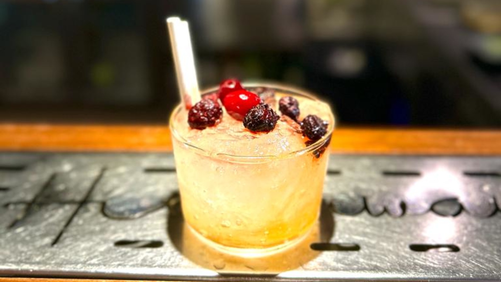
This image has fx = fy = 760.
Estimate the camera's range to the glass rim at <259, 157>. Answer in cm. 38.2 centimeters
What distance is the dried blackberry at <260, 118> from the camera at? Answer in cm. 39.1 centimeters
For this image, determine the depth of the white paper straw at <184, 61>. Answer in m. 0.421 meters
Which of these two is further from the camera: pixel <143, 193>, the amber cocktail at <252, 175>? Pixel <143, 193>
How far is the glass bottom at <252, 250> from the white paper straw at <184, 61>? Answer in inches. 4.3 inches
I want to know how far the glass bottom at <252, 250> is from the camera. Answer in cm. 41.2 centimeters
